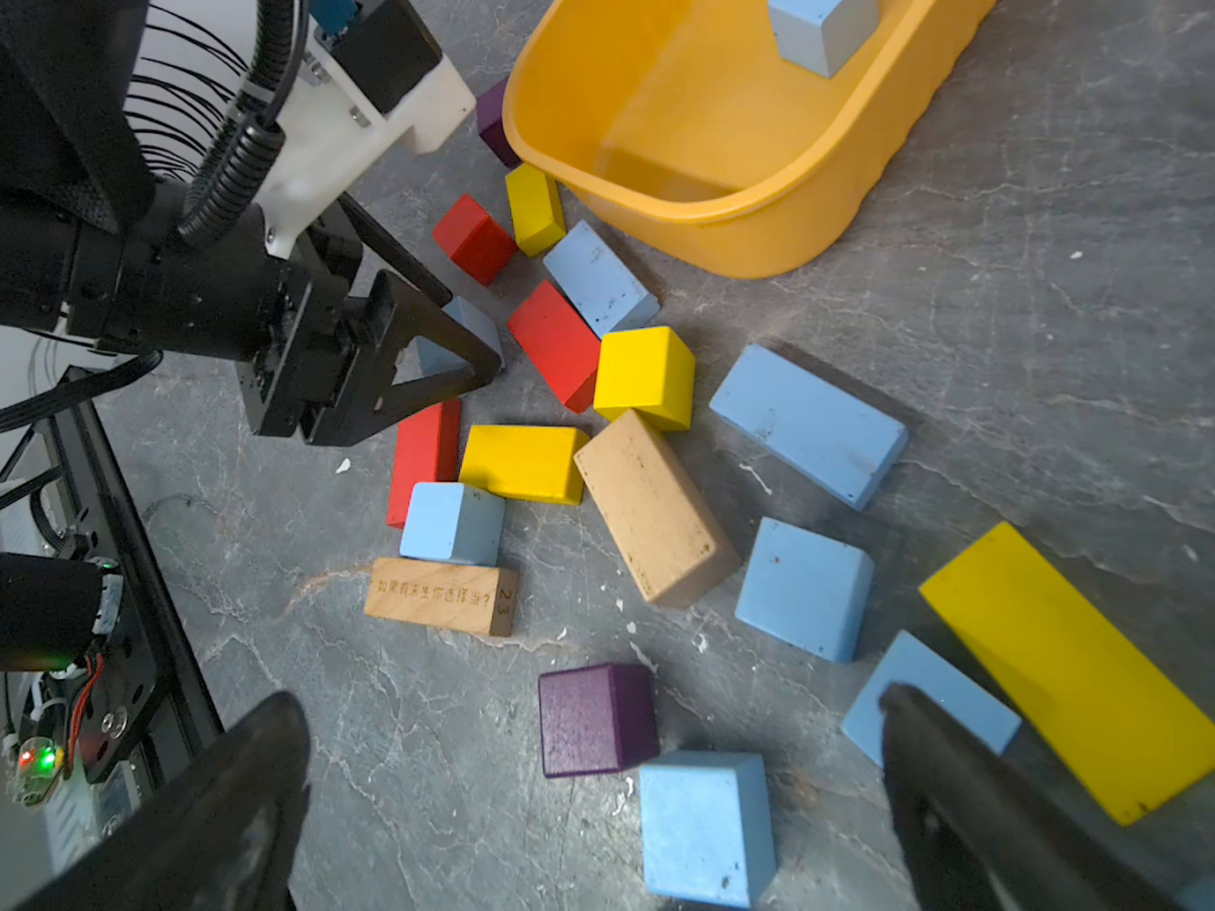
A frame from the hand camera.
The estimated width of the purple cube at x=595, y=703 is 38mm.
The estimated width of the blue block at x=818, y=428 is 29mm.
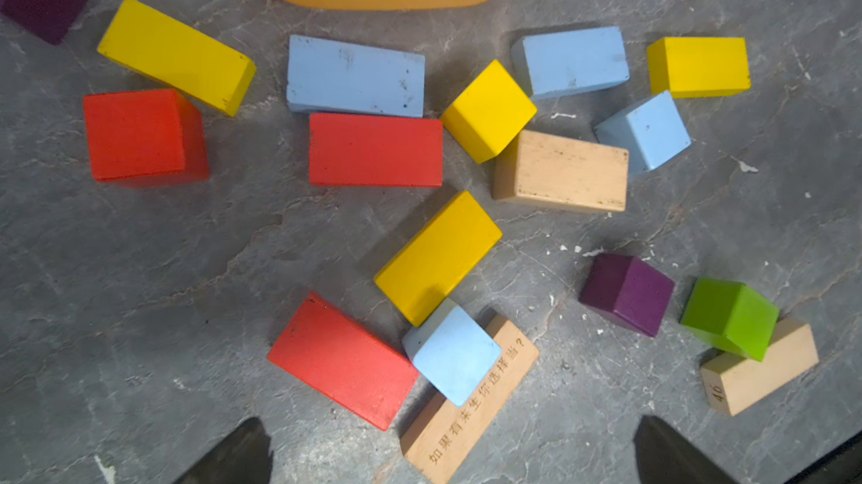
The estimated width of the light-blue block at x=350, y=78 is 29mm.
